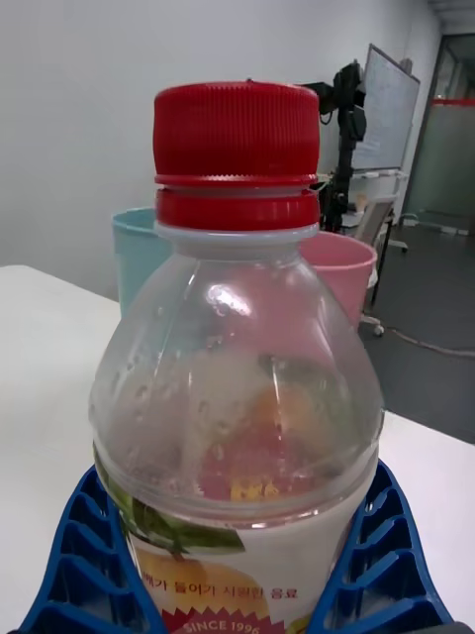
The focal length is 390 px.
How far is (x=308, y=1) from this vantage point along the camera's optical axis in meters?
2.541

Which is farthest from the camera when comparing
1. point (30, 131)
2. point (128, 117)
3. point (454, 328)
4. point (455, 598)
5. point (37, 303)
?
point (454, 328)

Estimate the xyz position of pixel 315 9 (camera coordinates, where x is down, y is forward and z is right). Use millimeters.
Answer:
(-2129, 2631, 561)

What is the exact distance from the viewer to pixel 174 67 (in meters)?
1.830

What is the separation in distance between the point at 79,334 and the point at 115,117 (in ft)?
4.476

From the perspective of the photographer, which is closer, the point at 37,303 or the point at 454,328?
the point at 37,303

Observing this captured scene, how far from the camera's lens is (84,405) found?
1.613ft

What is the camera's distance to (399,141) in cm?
416.1

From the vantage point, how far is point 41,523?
0.340 m

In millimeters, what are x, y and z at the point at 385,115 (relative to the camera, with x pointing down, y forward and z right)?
(-1906, 3585, 1418)

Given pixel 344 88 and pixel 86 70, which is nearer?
pixel 344 88

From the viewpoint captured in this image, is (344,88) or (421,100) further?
(421,100)

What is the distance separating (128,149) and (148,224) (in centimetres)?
141.7

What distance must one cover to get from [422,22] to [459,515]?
5.796 meters

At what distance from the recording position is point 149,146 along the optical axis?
1.847 m

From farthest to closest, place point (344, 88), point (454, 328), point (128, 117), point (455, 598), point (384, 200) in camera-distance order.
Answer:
point (454, 328) > point (384, 200) > point (128, 117) > point (344, 88) > point (455, 598)

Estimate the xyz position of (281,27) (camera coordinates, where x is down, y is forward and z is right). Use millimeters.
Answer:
(-1824, 2392, 301)

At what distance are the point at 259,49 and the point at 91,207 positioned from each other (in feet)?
4.869

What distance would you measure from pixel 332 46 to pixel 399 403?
271.9cm

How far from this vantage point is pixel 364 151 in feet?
11.167

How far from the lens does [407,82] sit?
3.806 meters

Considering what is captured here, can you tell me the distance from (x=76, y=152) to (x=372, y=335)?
204.8 cm

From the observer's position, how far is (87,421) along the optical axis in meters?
0.465
